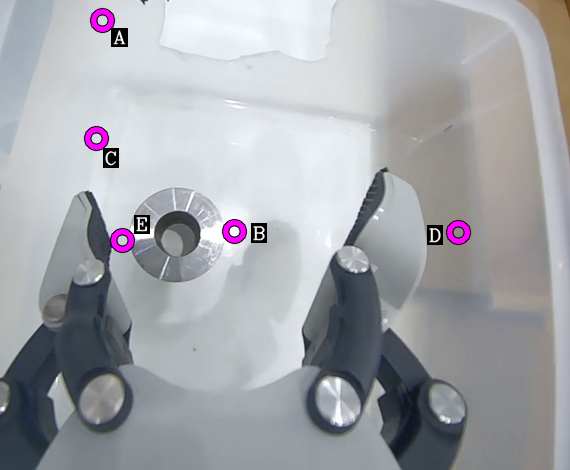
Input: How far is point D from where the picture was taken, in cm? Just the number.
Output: 15.3
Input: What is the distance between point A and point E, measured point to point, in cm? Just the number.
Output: 11.0
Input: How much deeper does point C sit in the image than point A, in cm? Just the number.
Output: 4.2
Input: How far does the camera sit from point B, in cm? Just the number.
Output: 18.0
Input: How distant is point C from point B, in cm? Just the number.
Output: 9.5
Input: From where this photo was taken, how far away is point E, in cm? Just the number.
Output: 16.1
